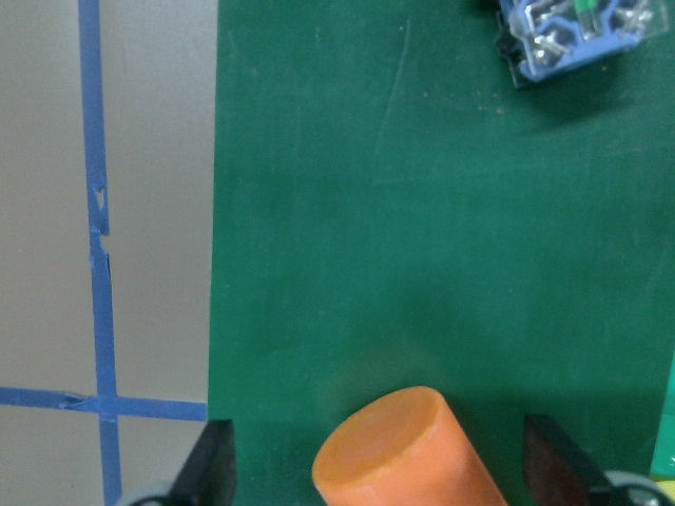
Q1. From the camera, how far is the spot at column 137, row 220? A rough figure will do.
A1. About 235 millimeters

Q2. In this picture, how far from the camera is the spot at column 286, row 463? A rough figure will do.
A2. About 171 millimeters

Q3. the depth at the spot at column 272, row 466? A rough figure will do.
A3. About 172 millimeters

